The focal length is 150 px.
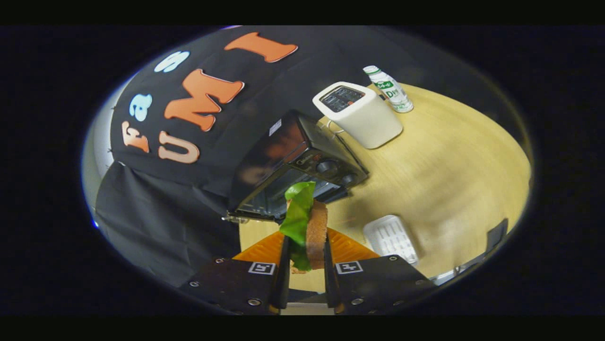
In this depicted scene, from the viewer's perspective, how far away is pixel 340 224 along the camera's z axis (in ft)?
1.162

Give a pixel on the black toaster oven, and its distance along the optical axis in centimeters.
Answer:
[283, 151], 28.7 centimeters

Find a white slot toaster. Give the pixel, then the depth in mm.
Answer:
[361, 116], 266 mm

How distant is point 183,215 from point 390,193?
1.318 metres

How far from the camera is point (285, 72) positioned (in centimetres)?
50.0

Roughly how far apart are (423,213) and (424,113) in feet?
0.893

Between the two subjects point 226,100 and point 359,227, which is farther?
point 226,100

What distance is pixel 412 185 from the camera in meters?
0.258

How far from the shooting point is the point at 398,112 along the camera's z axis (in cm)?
32.2

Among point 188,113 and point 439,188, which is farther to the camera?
point 188,113

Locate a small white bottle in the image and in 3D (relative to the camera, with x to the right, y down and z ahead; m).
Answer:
[390, 90], at (0.202, -0.238, 0.278)

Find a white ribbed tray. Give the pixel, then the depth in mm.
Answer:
(390, 236), 239 mm

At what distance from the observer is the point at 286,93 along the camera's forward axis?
590 millimetres

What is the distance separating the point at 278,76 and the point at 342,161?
1.767 feet

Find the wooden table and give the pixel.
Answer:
(449, 166)

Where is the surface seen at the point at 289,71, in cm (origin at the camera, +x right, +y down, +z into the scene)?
(-7.0, -50.1, 49.6)

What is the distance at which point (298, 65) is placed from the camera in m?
0.473

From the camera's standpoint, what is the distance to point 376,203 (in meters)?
0.307

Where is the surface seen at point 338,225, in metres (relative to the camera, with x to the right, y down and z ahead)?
(0.078, 0.137, 0.356)

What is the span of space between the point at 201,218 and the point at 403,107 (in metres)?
1.393

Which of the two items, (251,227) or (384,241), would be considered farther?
(251,227)

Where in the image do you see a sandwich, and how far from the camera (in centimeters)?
(315, 232), 12.1 centimeters

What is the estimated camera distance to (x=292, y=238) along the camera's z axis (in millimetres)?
120
